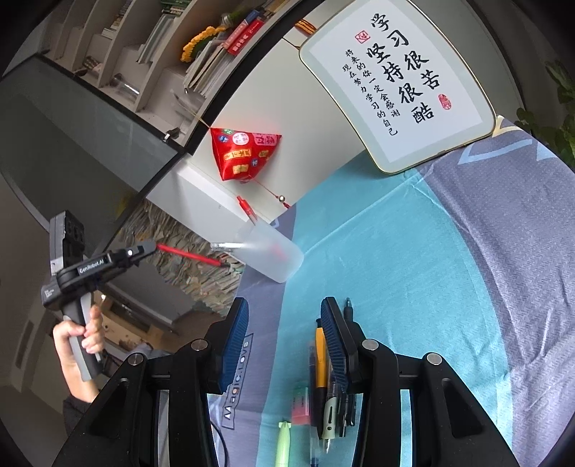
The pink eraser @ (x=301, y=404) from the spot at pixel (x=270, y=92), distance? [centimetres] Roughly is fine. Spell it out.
sixty-five centimetres
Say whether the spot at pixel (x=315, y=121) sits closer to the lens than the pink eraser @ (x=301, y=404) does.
no
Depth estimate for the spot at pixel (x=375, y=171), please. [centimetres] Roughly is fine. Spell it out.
thirty-two centimetres
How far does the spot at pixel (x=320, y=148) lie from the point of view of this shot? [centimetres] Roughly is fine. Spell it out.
sixty centimetres
